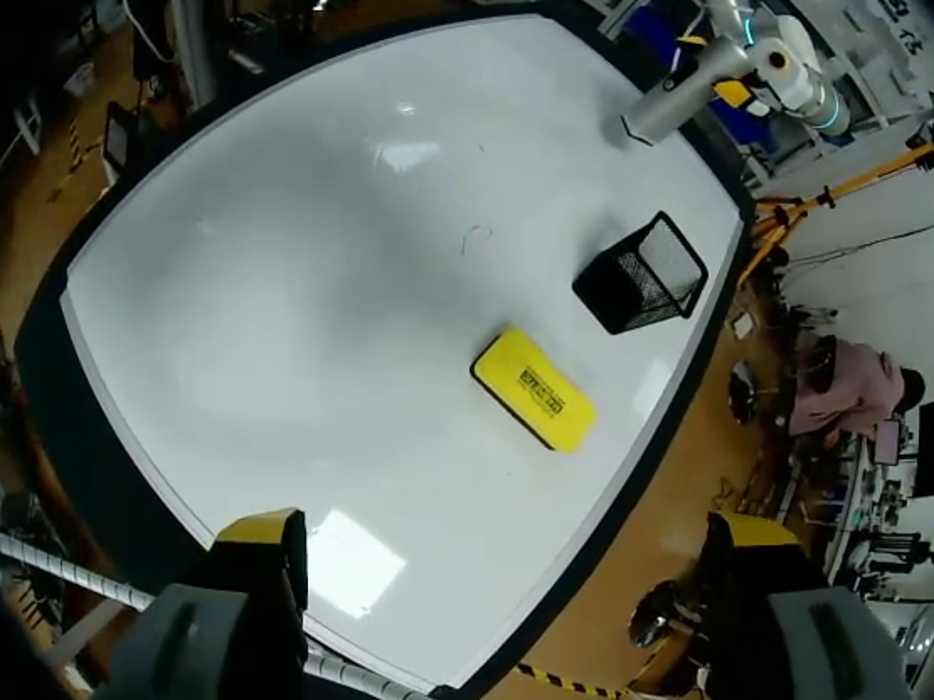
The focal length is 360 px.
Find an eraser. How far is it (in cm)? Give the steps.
Position in the image: (535, 391)
Opposite edges: (514, 416), (558, 370)
Size in the image = √((558 − 514)² + (416 − 370)²) = 64 px
Actual size ≈ 5.4 cm
Distance = focal length × actual size / size in the image = 360 × 5.4 / 64 = 30.4 cm
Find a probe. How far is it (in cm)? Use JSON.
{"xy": [675, 108], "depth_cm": 28.2}
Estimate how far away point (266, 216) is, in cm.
23.7
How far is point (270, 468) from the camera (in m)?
0.22
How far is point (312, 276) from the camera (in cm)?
25.0
